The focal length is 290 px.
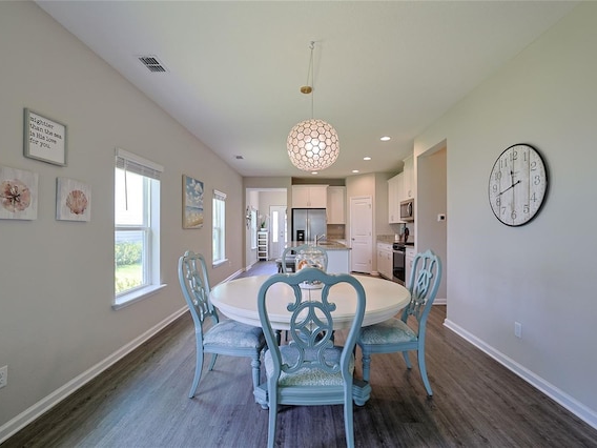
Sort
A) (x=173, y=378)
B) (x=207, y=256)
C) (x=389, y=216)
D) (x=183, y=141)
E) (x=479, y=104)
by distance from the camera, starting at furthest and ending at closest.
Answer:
(x=389, y=216) → (x=207, y=256) → (x=183, y=141) → (x=479, y=104) → (x=173, y=378)

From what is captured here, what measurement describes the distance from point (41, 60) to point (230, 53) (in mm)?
1186

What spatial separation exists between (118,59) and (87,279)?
69.2 inches

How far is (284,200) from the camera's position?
10.6 meters

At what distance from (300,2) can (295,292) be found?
5.54 feet

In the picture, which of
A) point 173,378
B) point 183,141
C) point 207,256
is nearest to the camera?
point 173,378

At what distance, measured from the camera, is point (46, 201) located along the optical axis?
1.85 m

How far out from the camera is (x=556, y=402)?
1.86 meters

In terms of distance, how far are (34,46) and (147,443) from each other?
7.87ft

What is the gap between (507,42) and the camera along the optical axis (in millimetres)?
2064

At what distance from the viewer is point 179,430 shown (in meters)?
1.66

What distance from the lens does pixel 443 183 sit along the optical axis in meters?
4.24

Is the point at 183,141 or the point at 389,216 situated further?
the point at 389,216

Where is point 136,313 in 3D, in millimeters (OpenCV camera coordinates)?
(-1577, 875, 2815)

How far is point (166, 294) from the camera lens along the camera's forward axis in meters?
3.44

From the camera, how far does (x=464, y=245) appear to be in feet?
9.90

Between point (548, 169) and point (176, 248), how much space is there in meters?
3.79

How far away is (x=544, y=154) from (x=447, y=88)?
1.16 m

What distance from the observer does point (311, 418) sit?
1761mm

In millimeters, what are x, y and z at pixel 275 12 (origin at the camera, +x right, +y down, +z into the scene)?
(-138, -1321, 1783)

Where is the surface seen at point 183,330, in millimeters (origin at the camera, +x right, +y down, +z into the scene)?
(-1288, 1199, 3236)

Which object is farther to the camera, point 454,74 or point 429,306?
point 454,74

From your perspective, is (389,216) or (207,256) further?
(389,216)
